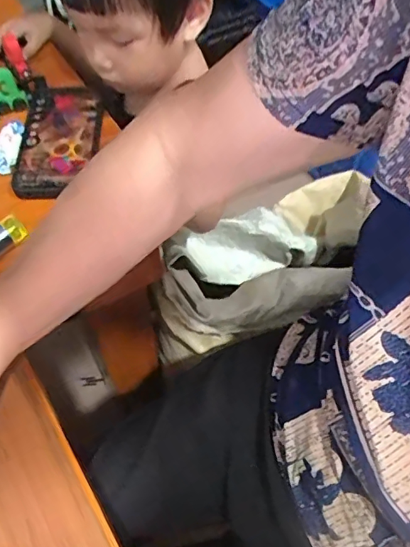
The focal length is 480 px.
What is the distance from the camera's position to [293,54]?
27.8 centimetres

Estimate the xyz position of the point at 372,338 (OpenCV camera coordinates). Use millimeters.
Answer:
(100, 44, 294)

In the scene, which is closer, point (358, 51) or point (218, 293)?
point (358, 51)

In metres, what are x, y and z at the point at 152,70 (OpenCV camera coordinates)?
(-0.057, -0.197, 0.550)

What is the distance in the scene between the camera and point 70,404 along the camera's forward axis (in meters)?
0.978

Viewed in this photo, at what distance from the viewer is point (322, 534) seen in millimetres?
333

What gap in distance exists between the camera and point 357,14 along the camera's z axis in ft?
0.845

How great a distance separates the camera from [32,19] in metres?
0.654

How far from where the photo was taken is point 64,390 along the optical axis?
38.46 inches

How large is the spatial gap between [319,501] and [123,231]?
0.796 feet

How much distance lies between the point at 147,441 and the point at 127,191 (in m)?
0.247

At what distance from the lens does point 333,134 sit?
305 millimetres

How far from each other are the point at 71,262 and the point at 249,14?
1341 mm

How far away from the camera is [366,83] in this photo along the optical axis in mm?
270

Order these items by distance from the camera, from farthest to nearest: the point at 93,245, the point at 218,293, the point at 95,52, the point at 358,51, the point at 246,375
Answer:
the point at 218,293 > the point at 95,52 > the point at 246,375 > the point at 93,245 > the point at 358,51

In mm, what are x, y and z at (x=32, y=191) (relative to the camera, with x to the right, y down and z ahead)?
(-175, -74, 495)

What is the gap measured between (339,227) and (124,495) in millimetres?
466

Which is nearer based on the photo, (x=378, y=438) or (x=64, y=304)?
(x=378, y=438)

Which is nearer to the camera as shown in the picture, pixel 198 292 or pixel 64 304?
pixel 64 304

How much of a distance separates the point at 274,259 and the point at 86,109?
312 mm

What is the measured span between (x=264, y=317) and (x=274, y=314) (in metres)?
0.012

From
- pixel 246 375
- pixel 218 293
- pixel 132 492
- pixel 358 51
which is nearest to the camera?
pixel 358 51

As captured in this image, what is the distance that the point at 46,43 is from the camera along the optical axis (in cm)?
66.2
